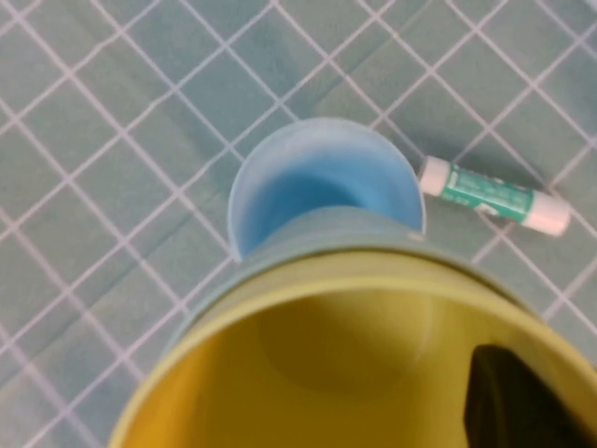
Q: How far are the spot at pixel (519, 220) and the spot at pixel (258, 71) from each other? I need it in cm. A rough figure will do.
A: 18
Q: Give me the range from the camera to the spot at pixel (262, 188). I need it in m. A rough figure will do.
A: 0.26
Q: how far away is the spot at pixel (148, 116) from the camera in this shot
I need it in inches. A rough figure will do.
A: 14
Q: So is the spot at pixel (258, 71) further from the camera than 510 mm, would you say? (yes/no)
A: No.
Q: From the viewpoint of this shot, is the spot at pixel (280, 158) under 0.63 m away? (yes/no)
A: Yes.
